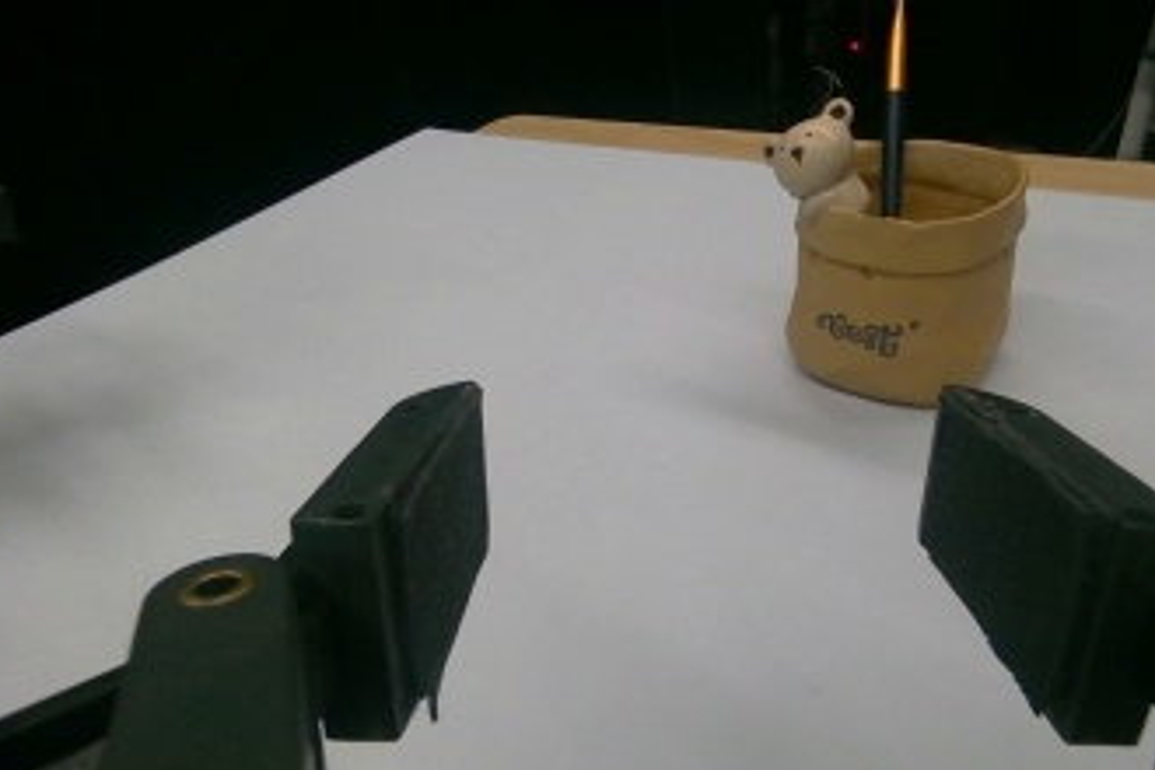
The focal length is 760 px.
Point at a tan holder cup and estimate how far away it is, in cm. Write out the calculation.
Position in the image: (897, 323)
Edges: (883, 396), (926, 141)
Size in pixels = √((926 - 883)² + (396 - 141)²) = 259 px
True size ≈ 9.9 cm
Distance = focal length × true size / size in pixels = 760 × 9.9 / 259 = 29.1 cm
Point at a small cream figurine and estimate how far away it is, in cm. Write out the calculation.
Position in the image: (810, 155)
Edges: (778, 175), (853, 154)
Size in pixels = √((853 - 778)² + (175 - 154)²) = 78 px
True size ≈ 2.5 cm
Distance = focal length × true size / size in pixels = 760 × 2.5 / 78 = 24.4 cm
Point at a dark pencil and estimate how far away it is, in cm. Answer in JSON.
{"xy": [890, 180], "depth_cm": 28.0}
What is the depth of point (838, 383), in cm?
29.8
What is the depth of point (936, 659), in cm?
20.9
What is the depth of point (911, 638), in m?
0.215
